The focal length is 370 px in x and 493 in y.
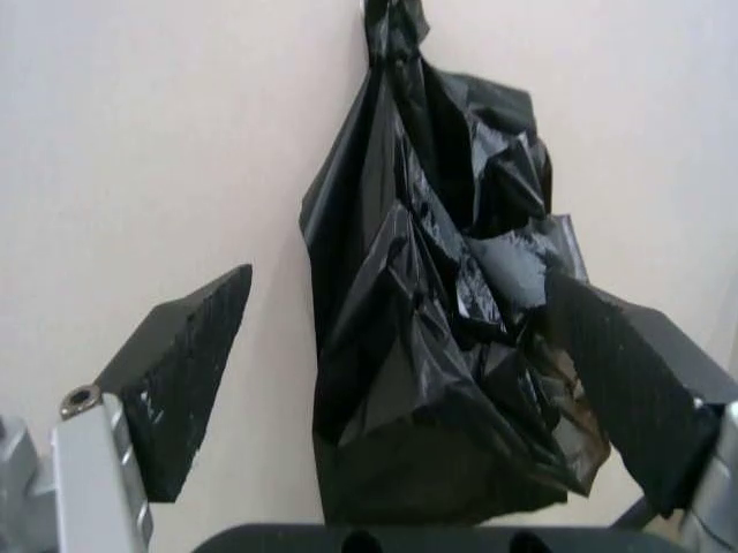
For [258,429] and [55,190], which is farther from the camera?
[258,429]

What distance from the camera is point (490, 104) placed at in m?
0.405

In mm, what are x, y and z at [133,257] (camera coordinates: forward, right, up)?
(338, -212, 15)

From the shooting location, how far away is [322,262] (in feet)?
1.111

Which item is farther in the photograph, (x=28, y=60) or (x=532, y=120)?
(x=532, y=120)

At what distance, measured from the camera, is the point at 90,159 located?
31.3 cm

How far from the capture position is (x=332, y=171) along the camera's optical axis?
345 mm

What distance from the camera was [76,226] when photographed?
31.6cm

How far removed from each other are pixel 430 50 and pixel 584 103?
0.899ft

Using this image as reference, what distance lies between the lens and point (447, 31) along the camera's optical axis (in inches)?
17.27

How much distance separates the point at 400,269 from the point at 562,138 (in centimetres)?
38.1

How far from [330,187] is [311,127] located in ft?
0.251

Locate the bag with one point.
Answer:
[450, 347]

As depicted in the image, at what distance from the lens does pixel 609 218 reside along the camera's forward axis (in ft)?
2.008

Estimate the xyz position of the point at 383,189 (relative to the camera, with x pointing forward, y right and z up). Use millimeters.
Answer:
(335, 16, 60)

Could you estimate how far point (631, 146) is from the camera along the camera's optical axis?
609mm

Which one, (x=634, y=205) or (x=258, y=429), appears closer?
(x=258, y=429)

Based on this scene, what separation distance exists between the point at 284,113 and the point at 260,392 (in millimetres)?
223
